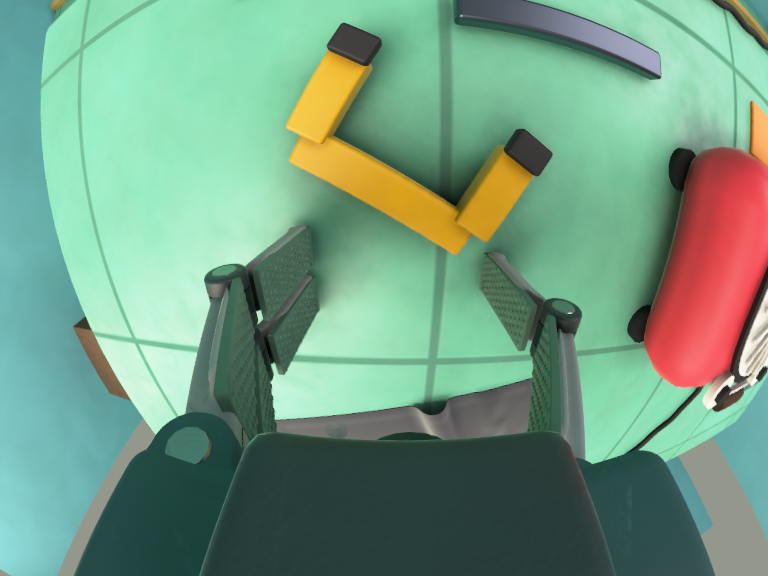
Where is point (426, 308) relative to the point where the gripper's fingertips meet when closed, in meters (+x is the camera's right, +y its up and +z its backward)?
(0.021, -0.018, -0.027)

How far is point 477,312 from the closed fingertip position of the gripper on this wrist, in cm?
6.7

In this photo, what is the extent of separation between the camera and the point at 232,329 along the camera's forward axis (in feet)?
0.261

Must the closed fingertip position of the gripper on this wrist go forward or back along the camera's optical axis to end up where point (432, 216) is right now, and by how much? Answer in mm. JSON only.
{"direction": "back", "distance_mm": 24}

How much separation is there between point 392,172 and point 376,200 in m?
0.017

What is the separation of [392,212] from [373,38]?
89mm

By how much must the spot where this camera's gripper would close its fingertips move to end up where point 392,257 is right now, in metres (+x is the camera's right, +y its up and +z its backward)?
(-0.003, 0.015, -0.011)

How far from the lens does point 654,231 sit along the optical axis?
0.541ft

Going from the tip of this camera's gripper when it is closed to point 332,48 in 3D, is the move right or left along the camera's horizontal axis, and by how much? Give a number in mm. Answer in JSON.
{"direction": "left", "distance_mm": 32}

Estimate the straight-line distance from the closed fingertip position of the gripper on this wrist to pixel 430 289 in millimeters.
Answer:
30

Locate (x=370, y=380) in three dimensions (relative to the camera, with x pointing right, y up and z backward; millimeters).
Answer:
(-11, -75, -236)

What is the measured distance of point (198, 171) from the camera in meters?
0.162

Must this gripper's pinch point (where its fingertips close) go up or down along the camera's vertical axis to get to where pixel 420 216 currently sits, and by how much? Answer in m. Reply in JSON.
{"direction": "up", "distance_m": 0.033}

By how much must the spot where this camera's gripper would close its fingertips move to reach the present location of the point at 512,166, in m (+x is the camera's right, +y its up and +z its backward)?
(0.056, 0.057, 0.043)

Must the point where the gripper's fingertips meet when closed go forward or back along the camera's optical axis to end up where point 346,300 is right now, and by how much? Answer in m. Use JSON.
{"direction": "forward", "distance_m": 0.026}

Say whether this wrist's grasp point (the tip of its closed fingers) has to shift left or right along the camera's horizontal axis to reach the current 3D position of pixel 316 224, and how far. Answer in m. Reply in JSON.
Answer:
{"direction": "left", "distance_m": 0.050}

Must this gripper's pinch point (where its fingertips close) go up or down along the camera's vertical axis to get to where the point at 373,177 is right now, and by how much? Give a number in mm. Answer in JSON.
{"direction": "up", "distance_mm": 51}

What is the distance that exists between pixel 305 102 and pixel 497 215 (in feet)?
0.370

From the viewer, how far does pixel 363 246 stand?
7.23 inches

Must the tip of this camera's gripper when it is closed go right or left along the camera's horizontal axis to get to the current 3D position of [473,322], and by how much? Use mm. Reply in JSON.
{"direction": "right", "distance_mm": 56}
